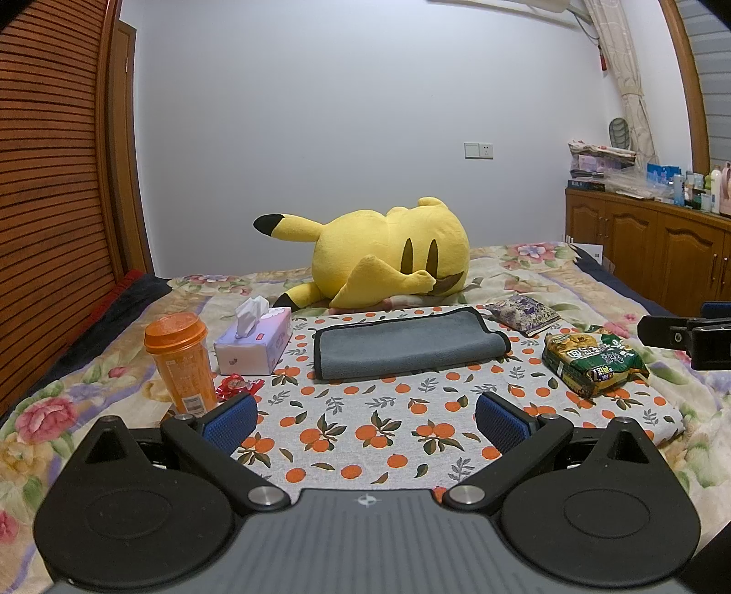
Estimate, in the real 3D scene, the distance from the orange-print cloth seen at (366, 430) to the grey towel seen at (407, 345). -> 0.194 m
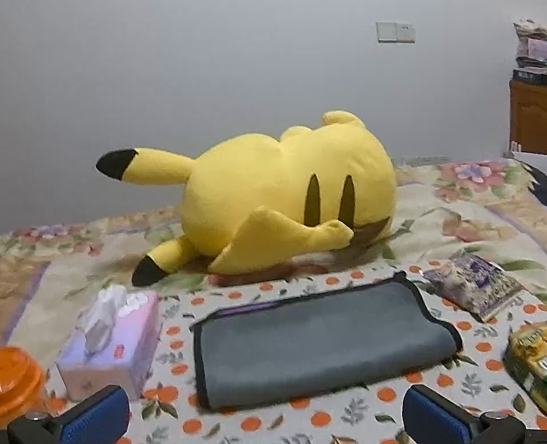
Estimate, in the real 3D scene, the distance from the orange-lidded jar seen at (2, 384) to the purple snack bag seen at (474, 284). -> 0.569 m
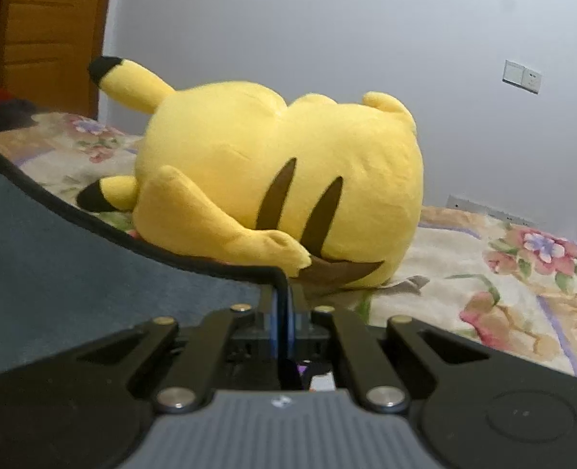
Estimate, in the real 3D scene, the distance from the wooden door seen at (40, 13) to the surface at (217, 202). -> 1.513 m
